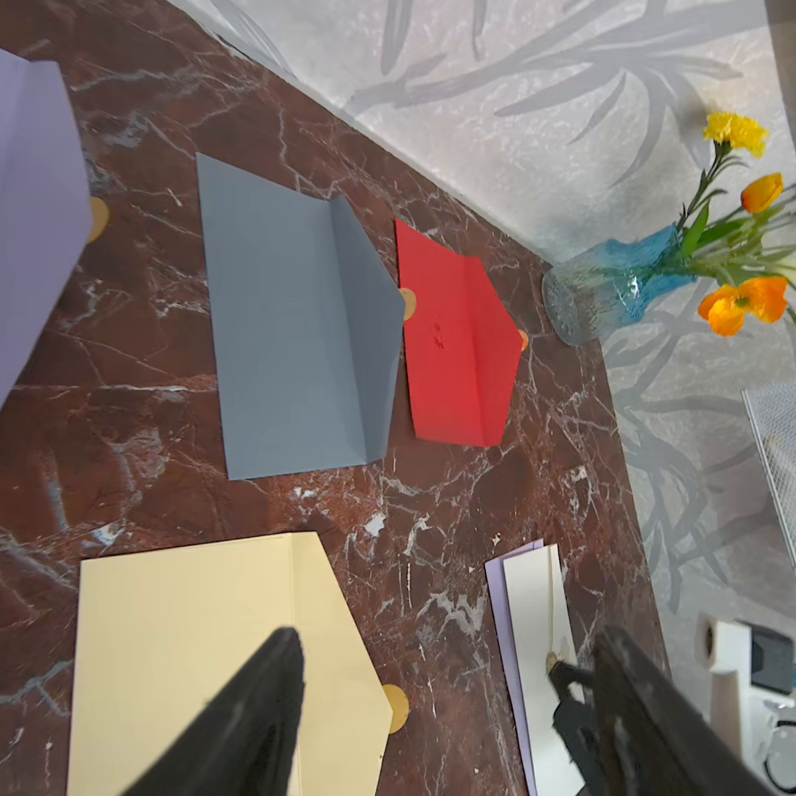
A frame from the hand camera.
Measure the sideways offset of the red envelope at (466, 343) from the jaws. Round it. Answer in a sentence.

Compared with the fingertips, the red envelope at (466, 343) sits off to the side by 0.02 metres to the right.

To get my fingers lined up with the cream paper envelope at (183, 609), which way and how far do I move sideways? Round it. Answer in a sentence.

The horizontal offset in the image from the tool tip to the cream paper envelope at (183, 609) is 0.14 metres to the left.

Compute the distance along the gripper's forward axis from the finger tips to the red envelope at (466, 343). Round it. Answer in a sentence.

The approach depth from the fingertips to the red envelope at (466, 343) is about 0.41 metres.

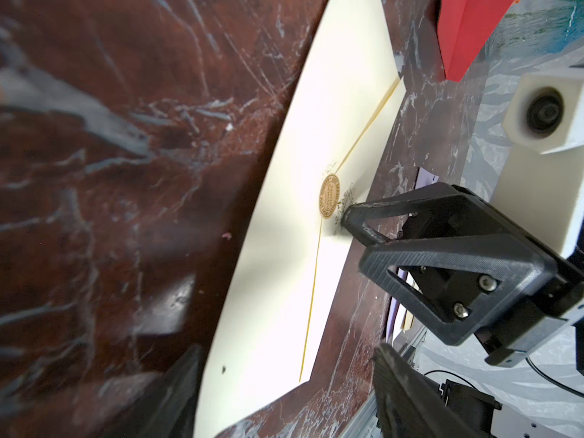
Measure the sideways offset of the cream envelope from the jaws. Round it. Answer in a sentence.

Compared with the fingertips, the cream envelope sits off to the side by 0.04 metres to the right.

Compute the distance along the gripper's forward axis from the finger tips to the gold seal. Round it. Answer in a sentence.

The approach depth from the fingertips to the gold seal is about 0.08 metres.

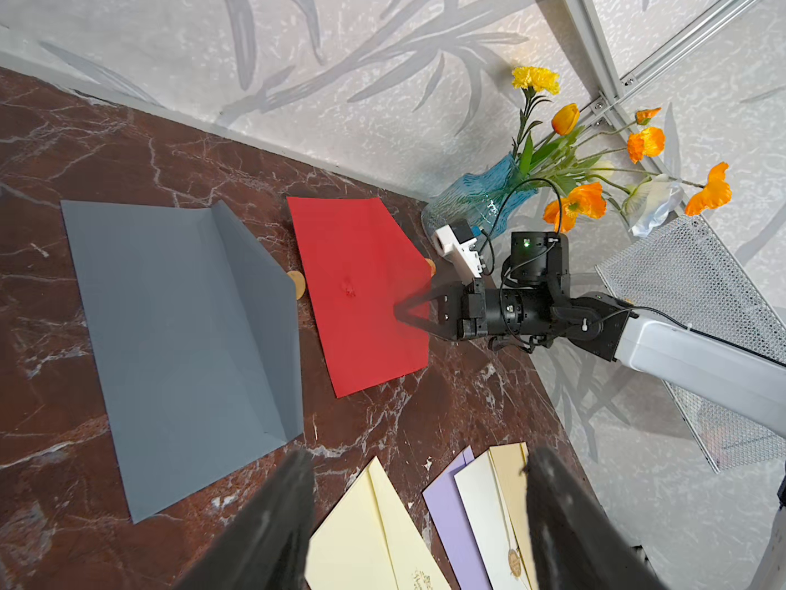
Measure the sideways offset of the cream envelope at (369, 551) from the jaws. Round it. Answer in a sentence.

Compared with the fingertips, the cream envelope at (369, 551) sits off to the side by 0.04 metres to the left.

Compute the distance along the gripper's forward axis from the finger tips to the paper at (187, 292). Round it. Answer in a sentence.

The approach depth from the fingertips to the paper at (187, 292) is about 0.21 metres.

